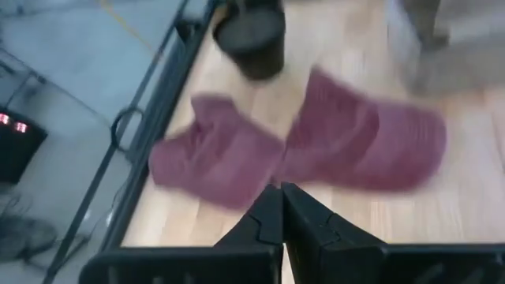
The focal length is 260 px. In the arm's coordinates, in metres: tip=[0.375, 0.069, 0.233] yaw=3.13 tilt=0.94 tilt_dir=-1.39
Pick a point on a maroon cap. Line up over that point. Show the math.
Maroon cap: at (365, 143)
Where the gripper would land: (316, 265)
Gap right in the image ~ 0.080 m
Gap up in the image ~ 0.127 m
Image right, in the arm's axes = (cos(yaw), sin(yaw)) = (cos(3.13), sin(3.13)) = (-1.000, 0.012)
Image up, in the arm's axes = (-sin(yaw), cos(yaw)) = (-0.012, -1.000)
Move = gap right * image right + gap up * image up = 0.080 * (-1.000, 0.012) + 0.127 * (-0.012, -1.000) = (-0.082, -0.126) m
Goal = tip + move = (0.375, 0.069) + (-0.082, -0.126) = (0.293, -0.057) m
Distance to move = sqrt((-0.082)**2 + (-0.126)**2) = 0.150 m
Lined up already (within 0.02 m)? 0.150 >= 0.02, so no
